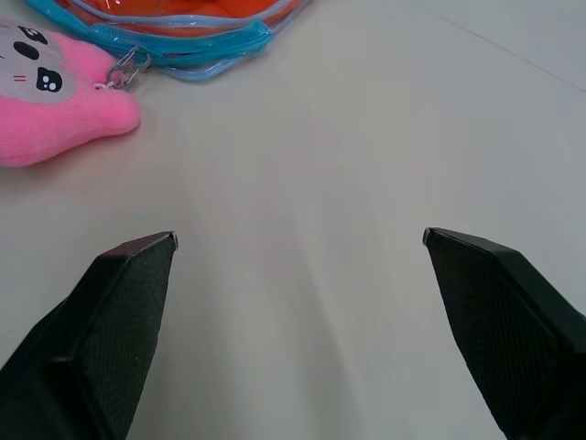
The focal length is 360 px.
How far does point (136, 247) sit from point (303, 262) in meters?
0.122

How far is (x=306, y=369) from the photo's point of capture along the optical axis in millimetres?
167

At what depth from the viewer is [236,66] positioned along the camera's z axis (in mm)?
268

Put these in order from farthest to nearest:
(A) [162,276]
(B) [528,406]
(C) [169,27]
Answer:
(C) [169,27], (A) [162,276], (B) [528,406]

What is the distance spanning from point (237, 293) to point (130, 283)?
11.5cm

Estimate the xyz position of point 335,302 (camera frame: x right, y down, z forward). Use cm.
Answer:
(2.4, 4.2, 18.2)

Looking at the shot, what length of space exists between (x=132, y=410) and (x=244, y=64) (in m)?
0.251

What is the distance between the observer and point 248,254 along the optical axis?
0.637 feet

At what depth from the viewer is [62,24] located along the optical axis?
0.227 meters

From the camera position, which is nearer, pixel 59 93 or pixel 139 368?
pixel 139 368

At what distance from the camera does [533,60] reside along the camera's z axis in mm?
307

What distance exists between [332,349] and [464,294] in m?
0.102

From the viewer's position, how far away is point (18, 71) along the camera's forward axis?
168 mm

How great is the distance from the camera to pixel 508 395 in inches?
2.61

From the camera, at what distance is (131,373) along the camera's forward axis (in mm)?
70

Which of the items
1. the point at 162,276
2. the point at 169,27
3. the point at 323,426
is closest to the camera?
the point at 162,276

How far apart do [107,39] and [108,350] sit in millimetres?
222

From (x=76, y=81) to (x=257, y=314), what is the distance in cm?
15.6

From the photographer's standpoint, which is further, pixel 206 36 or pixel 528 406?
pixel 206 36

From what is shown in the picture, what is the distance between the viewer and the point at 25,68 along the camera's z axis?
0.561 feet

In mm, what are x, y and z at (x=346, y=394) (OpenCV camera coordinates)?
(26, 78, 160)

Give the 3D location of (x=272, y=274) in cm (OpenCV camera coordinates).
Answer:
(-0.8, 2.8, 19.0)

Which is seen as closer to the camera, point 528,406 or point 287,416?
point 528,406
